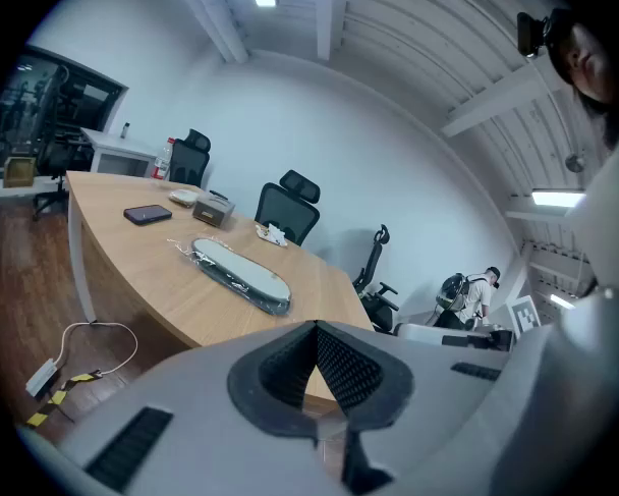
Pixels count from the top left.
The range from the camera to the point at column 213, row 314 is 0.23 m.
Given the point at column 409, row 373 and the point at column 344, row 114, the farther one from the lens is the point at column 344, row 114.
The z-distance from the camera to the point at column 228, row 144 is 1.53 m.
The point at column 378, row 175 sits 1.59 m from the camera.
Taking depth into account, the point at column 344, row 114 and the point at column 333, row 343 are 2.16 m apart.
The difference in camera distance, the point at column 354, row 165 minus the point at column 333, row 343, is 1.49 m.
